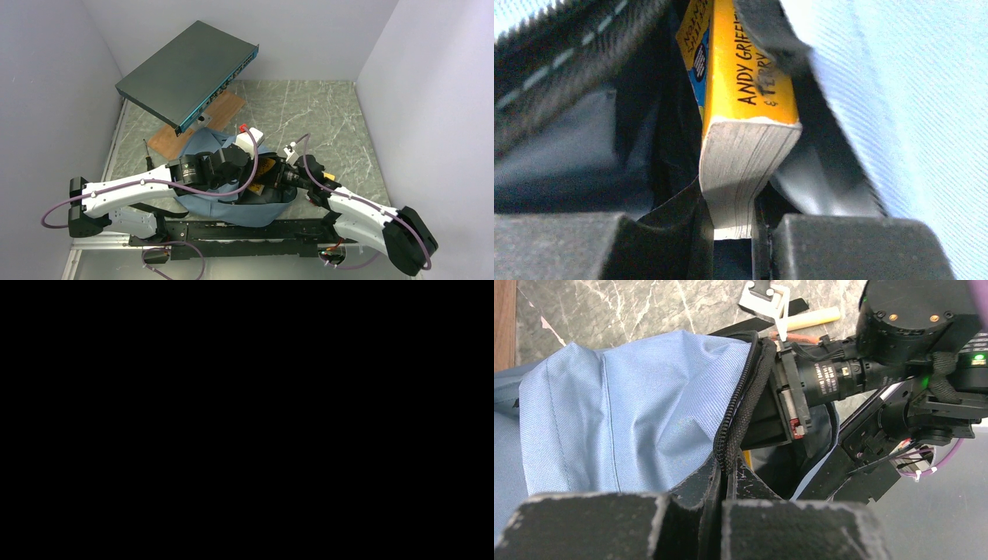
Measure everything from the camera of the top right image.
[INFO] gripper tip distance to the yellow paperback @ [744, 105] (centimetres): 8
